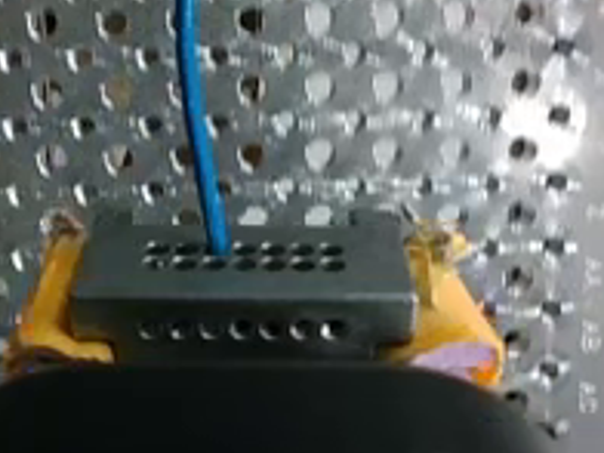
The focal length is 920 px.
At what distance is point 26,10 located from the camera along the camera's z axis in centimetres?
27.7

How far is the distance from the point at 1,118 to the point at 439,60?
13.6cm

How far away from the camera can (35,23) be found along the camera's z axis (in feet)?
0.92

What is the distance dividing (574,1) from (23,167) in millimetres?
176

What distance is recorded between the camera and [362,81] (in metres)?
0.29

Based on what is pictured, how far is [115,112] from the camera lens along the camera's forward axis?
285 millimetres

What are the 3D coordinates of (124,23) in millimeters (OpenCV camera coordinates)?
(-54, -62, 282)

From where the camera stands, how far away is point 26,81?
282 millimetres

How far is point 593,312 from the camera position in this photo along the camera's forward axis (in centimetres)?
30.4

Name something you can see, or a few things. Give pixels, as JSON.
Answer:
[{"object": "connector", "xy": [238, 278]}]

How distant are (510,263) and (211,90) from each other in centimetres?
10.9

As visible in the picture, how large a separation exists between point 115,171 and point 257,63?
5.6 cm

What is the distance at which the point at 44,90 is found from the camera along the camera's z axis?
0.935ft

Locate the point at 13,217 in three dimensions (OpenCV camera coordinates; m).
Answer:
(-0.091, -0.003, 0.289)

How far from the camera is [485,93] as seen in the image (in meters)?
0.29
